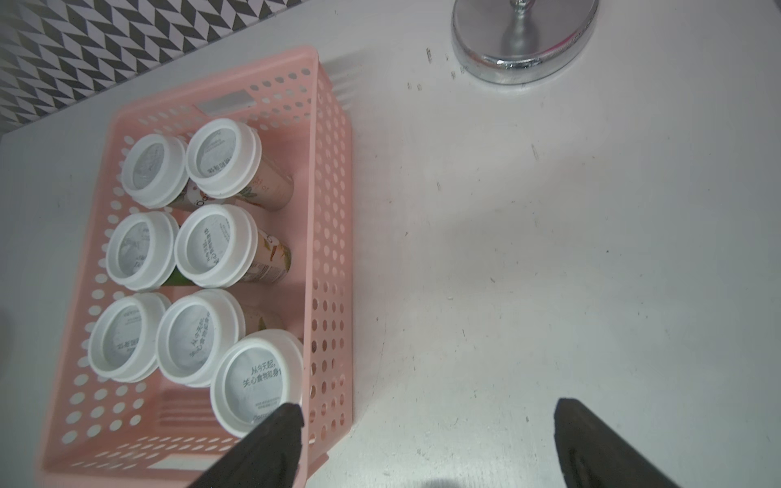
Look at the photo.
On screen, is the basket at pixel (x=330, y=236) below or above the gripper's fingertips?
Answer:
Above.
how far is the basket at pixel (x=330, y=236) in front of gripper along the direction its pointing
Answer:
~6.4 inches.
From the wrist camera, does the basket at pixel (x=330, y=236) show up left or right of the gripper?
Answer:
Left.
